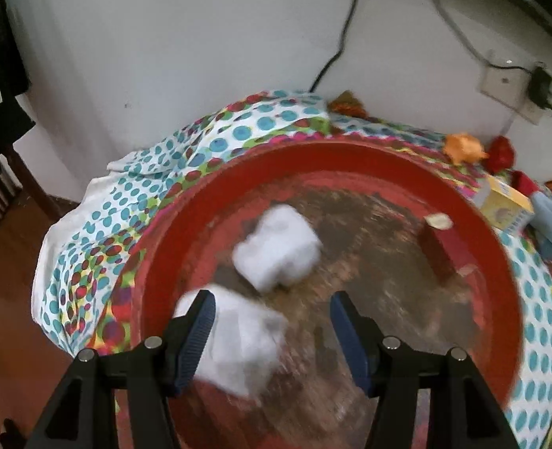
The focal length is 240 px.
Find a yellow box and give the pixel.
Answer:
[505, 205]

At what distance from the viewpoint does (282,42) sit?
31.7 cm

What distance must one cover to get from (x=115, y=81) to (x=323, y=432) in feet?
2.348

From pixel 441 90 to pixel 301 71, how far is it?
0.806ft

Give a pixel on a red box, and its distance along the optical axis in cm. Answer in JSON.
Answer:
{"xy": [441, 249], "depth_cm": 17.8}

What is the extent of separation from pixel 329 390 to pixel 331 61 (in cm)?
42.7

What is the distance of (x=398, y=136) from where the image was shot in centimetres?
33.5

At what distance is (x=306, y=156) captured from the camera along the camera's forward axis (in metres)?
0.256

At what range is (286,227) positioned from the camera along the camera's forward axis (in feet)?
0.559

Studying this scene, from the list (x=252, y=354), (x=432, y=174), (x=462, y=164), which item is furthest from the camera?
(x=462, y=164)

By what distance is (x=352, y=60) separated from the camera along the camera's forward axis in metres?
0.313

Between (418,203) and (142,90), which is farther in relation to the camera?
(142,90)

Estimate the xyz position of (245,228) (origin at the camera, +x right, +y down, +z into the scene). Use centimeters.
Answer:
(-2.8, 0.4, 22.5)

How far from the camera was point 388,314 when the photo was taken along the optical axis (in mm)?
171

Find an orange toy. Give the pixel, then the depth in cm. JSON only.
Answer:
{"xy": [465, 146], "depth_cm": 26.9}

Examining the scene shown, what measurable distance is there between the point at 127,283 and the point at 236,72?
0.387 meters

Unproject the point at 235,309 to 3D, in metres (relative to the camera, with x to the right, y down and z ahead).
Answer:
(-0.023, 0.048, 0.130)

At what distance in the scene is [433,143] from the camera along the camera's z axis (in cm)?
33.1

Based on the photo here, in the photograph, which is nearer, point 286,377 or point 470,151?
point 286,377

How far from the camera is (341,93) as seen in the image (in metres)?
0.365

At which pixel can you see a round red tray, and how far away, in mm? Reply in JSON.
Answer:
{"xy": [355, 150], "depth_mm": 252}
